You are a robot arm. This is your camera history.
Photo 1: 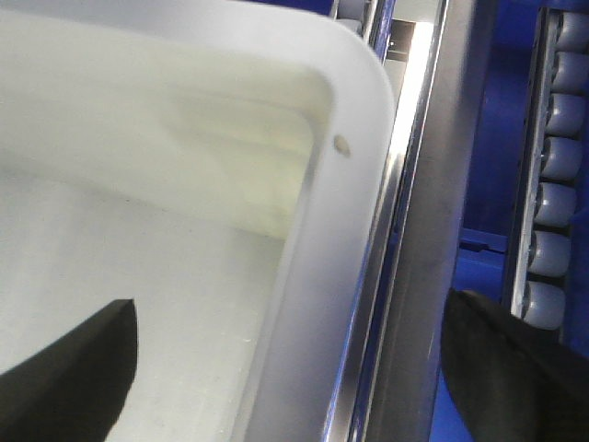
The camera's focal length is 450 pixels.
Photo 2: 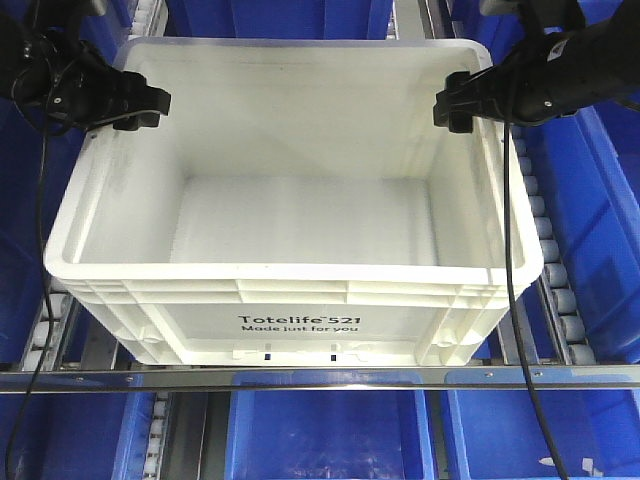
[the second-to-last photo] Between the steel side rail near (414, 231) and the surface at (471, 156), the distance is 6.4 centimeters.
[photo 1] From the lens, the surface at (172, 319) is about 32.3 centimeters away.
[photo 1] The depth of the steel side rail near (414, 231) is 28.3 centimeters.
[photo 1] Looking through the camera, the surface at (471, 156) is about 29.6 centimeters away.
